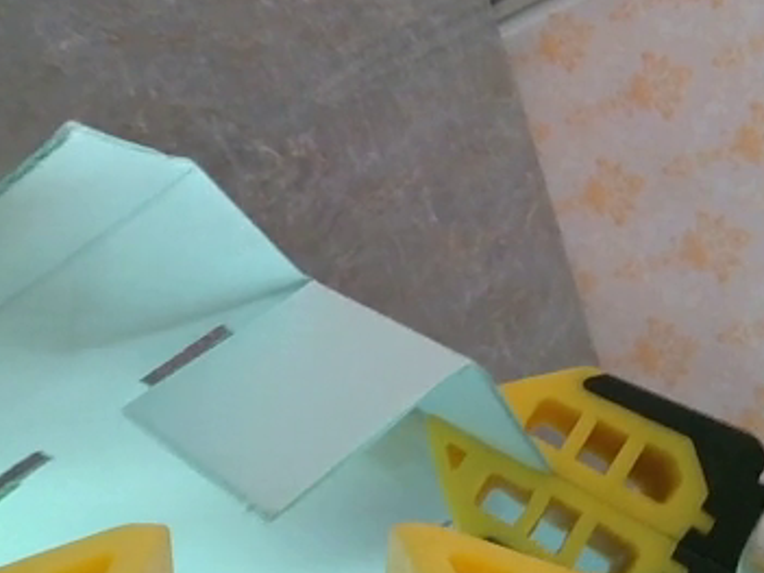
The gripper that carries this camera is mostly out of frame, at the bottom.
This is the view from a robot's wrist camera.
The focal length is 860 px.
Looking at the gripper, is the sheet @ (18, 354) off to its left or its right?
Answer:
Left
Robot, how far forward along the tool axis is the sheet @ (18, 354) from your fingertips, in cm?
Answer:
About 5.3 centimeters
